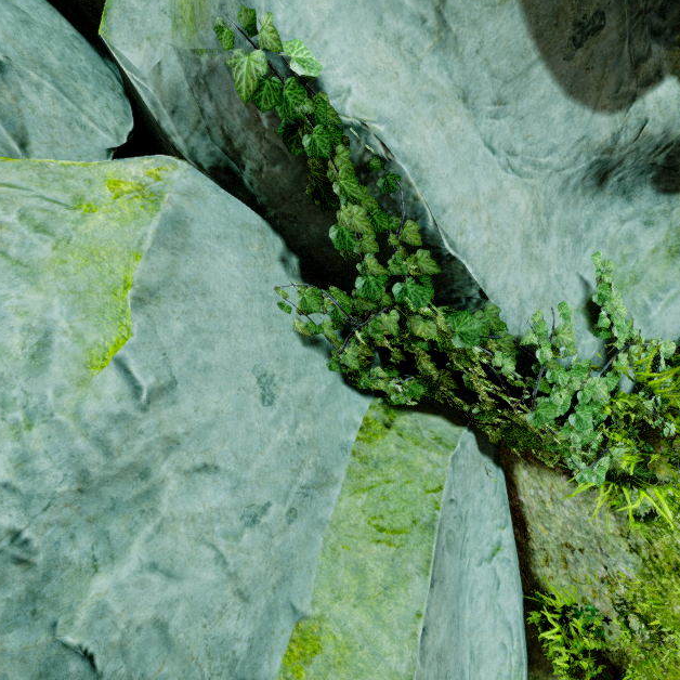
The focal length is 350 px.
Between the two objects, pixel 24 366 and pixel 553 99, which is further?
pixel 553 99

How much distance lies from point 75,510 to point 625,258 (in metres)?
4.03

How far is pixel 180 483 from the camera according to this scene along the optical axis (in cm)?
188

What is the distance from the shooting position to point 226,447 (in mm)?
2055

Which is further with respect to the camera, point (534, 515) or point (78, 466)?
point (534, 515)

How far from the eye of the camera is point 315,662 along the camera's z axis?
2039 mm

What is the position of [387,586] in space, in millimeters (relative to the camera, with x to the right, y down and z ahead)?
(308, 1614, 2259)

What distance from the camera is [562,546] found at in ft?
10.2

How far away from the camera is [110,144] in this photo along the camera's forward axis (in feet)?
7.29

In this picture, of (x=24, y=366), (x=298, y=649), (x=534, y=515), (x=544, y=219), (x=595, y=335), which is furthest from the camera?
(x=534, y=515)

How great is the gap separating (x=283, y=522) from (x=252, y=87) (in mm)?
2375

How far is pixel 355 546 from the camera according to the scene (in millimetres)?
2397

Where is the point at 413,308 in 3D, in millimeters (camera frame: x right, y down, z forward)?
(418, -183, 1983)

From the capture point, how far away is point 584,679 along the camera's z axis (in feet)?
9.29

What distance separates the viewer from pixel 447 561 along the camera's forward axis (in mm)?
2583

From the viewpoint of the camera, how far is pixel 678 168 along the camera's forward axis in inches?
101

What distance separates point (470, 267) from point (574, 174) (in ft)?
3.71

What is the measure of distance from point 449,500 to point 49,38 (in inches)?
160

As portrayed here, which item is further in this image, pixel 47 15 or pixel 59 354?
pixel 47 15

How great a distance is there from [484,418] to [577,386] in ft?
2.25

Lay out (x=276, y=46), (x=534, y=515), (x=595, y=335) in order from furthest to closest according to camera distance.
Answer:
(x=534, y=515) → (x=595, y=335) → (x=276, y=46)

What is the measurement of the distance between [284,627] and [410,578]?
0.85 meters

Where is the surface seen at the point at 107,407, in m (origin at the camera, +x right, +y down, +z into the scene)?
(-1.12, 0.33, 1.67)
